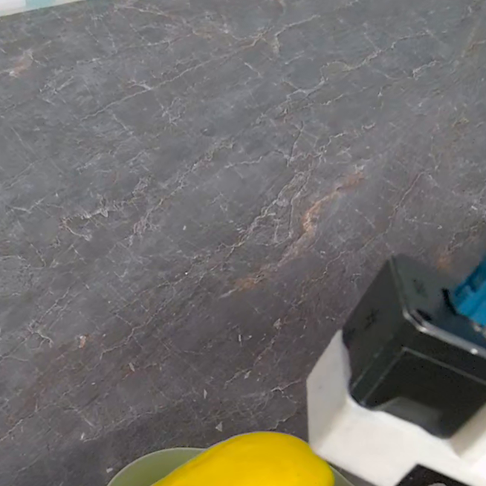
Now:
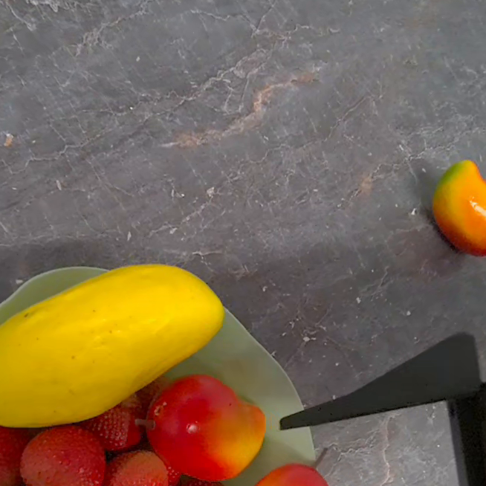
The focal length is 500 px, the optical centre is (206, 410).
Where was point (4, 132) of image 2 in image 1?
[77, 336]
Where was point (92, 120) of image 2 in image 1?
[152, 297]
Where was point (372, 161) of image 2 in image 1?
[445, 233]
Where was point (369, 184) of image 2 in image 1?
[448, 258]
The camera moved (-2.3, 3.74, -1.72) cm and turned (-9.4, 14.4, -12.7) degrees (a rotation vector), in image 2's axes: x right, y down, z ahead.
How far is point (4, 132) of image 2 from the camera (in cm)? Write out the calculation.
In image 1: (77, 336)
Lens distortion: small, but non-square pixels can throw off triangulation
Depth by eye ~ 32.4 cm
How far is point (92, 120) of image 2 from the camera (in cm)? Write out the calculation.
In image 1: (152, 297)
Lens distortion: small, but non-square pixels can throw off triangulation
Depth by eye ~ 34.8 cm
